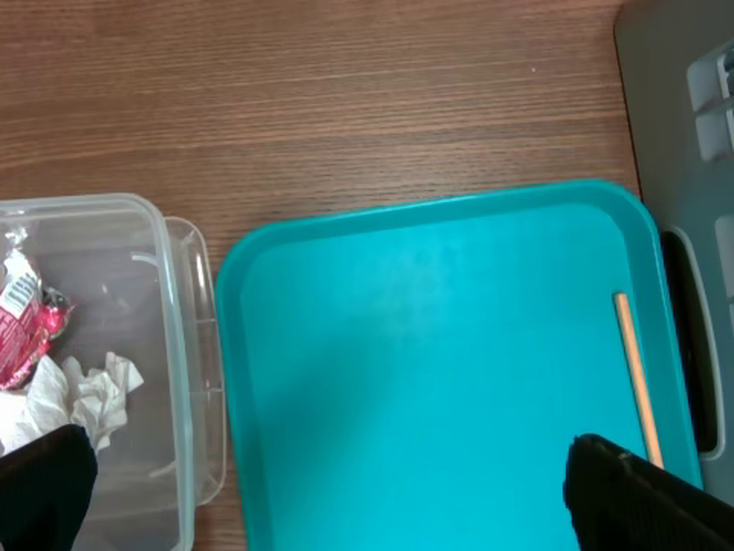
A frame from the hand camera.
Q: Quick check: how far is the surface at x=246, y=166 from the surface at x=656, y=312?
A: 0.300 m
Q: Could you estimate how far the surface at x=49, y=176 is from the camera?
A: 0.326 m
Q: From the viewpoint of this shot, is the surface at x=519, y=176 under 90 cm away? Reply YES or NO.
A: YES
